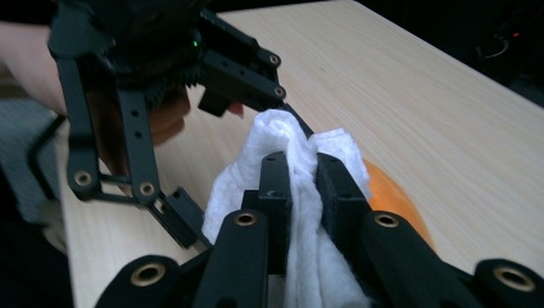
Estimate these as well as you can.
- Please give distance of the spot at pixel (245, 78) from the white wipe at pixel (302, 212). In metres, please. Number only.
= 0.093
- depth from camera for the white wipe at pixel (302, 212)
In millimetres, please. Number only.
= 82
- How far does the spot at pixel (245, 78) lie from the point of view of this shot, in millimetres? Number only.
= 152
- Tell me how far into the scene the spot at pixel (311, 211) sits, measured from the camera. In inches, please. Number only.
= 3.2
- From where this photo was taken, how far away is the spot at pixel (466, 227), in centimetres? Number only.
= 25.8
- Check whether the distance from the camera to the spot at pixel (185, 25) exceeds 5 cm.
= yes
